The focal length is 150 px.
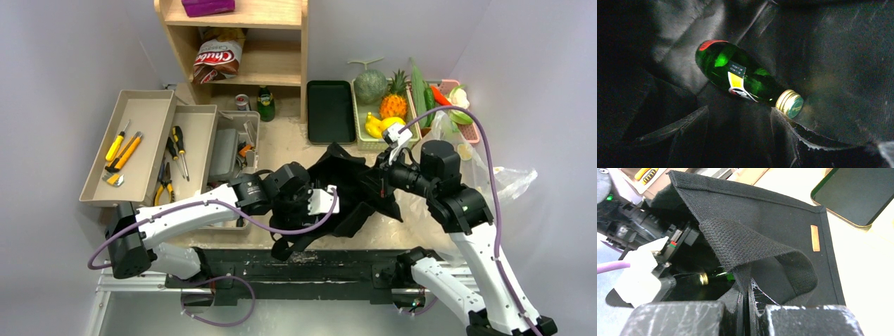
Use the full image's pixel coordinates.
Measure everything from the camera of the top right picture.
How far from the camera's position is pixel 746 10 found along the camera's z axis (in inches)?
10.67

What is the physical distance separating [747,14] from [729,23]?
3.9 centimetres

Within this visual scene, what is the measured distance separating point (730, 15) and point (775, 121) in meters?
0.223

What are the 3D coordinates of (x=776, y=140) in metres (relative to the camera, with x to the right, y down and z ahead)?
(0.023, 0.043, 0.118)

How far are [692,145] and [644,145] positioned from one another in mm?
49

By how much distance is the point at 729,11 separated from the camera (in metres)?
0.267

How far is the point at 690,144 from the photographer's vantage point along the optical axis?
0.318ft

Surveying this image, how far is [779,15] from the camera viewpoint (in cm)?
27.0

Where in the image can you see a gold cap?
(789,103)

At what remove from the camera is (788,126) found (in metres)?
0.096

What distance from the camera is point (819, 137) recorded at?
0.260ft

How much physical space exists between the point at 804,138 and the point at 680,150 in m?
0.067

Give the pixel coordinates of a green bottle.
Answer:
(737, 78)

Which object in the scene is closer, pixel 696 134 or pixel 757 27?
pixel 696 134

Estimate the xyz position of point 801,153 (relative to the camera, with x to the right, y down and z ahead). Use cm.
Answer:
(2.4, 3.0, 6.6)

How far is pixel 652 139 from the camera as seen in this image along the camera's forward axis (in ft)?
0.229

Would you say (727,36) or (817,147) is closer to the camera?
(817,147)

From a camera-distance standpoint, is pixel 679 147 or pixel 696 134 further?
pixel 696 134

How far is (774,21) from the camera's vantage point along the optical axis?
27.5 centimetres
